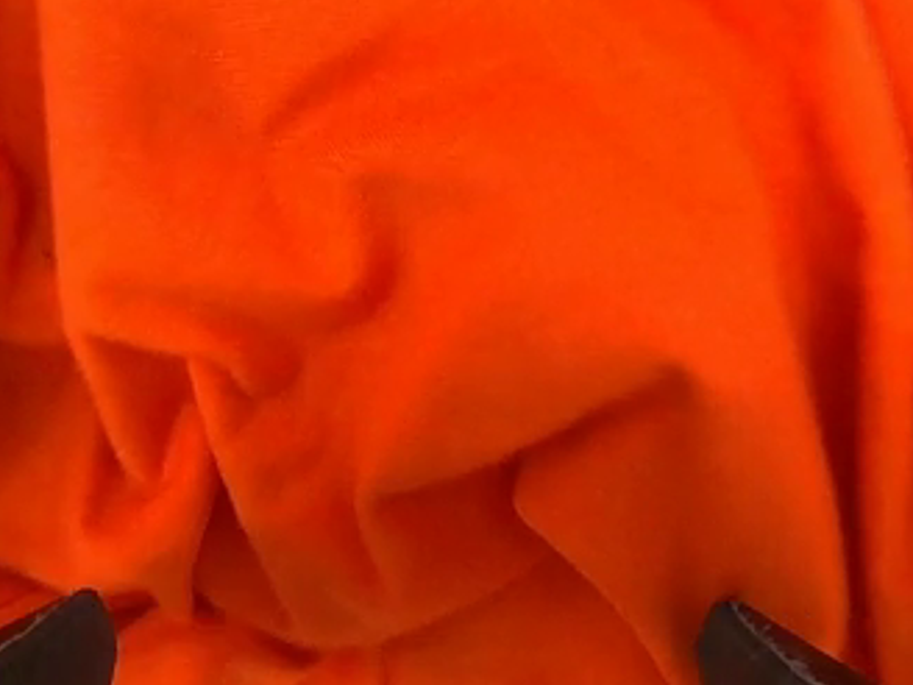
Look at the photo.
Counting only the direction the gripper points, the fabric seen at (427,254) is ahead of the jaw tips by 1.8 centimeters.
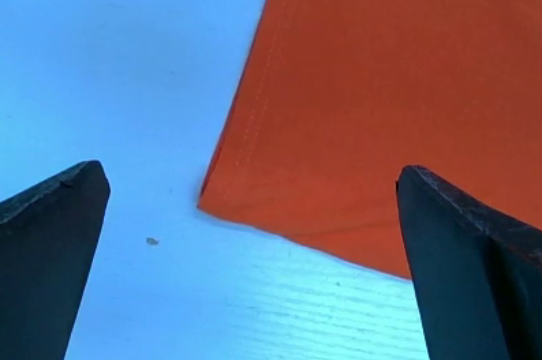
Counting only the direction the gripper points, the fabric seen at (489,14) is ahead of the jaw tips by 16.5 centimeters.
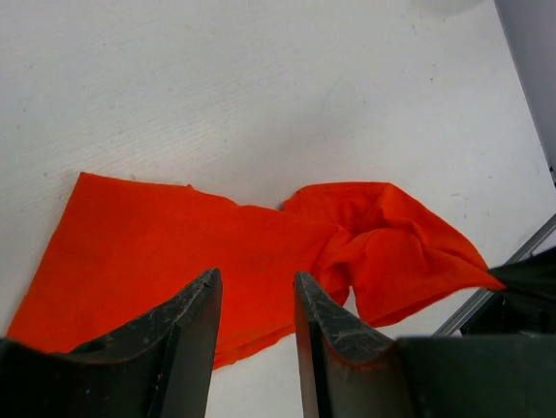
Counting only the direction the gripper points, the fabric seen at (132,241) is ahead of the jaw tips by 10.8 centimeters.
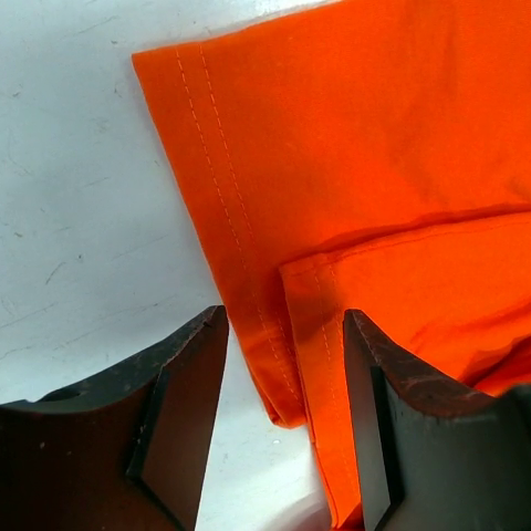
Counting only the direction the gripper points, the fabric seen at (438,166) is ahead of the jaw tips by 4.2 centimeters.
